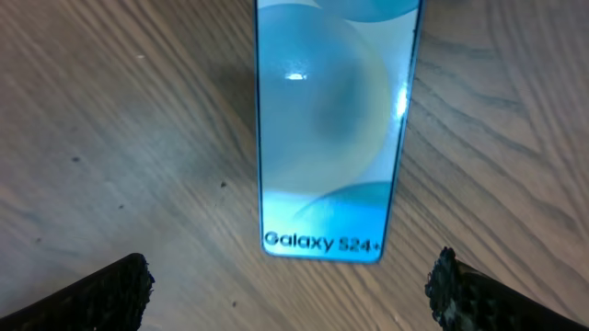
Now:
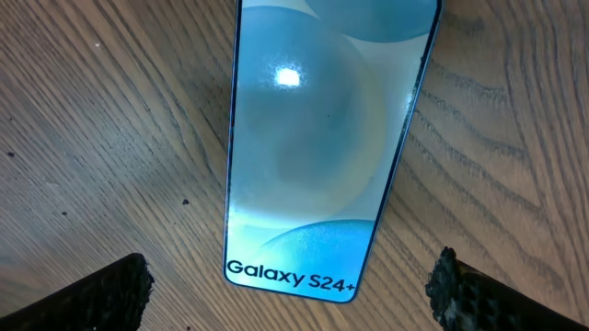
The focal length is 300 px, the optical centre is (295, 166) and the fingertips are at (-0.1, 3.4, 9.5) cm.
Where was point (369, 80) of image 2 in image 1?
[370, 56]
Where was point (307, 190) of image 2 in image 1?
[328, 160]
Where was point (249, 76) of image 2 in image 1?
[270, 68]
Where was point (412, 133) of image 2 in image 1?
[415, 99]
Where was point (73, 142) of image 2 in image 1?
[125, 144]
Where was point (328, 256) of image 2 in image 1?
[352, 219]
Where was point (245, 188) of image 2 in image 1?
[273, 165]
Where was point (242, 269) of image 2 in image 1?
[278, 240]
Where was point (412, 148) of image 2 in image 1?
[417, 112]
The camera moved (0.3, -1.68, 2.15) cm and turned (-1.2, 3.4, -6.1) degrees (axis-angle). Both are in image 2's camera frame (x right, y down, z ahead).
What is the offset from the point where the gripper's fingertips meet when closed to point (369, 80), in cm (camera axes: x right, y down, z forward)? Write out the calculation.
Match in image 1: (370, 56)
Lens distortion: small
With the camera's turn undone = (370, 56) rotated by (1.2, -3.4, 6.1) degrees = (363, 58)
Parallax in y = 58 - 80 = -22 px
Pixels from centre = 58 - 166 = -108 px
Depth = (focal length × move down - pixels from centre × move ahead) / parallax = (300 × (-1.68) - (-108) × 2.15) / (-22) = (-504 - (-232.2)) / (-22) = -271.8 / (-22) = 12.4 cm
Right of the camera = (x - centre x) × depth / focal length = (369 - 295) × 12.4 / 300 = 3.1 cm
Down from the camera = (y - centre y) × depth / focal length = (80 - 166) × 12.4 / 300 = -3.6 cm
Offset = (right, down, depth) - fingertips = (3.1, -3.6, 12.4) - (-0.1, 3.4, 9.5) = (3.2, -7.0, 2.9) cm
Would closing now pinch that exact spot? no
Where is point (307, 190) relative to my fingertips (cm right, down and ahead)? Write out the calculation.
Match in image 1: (328, 160)
Lens distortion: small
With the camera's turn undone = (328, 160) rotated by (1.2, -3.4, 6.1) degrees = (311, 156)
Parallax in y = 156 - 190 = -34 px
Pixels from centre = 156 - 166 = -10 px
Depth = (focal length × move down - pixels from centre × move ahead) / parallax = (300 × (-1.68) - (-10) × 2.15) / (-34) = (-504 - (-21.5)) / (-34) = -482.5 / (-34) = 14.2 cm
Right of the camera = (x - centre x) × depth / focal length = (307 - 295) × 14.2 / 300 = 0.6 cm
Down from the camera = (y - centre y) × depth / focal length = (190 - 166) × 14.2 / 300 = 1.1 cm
Offset = (right, down, depth) - fingertips = (0.6, 1.1, 14.2) - (-0.1, 3.4, 9.5) = (0.7, -2.3, 4.7) cm
Would closing now pinch that exact spot? no
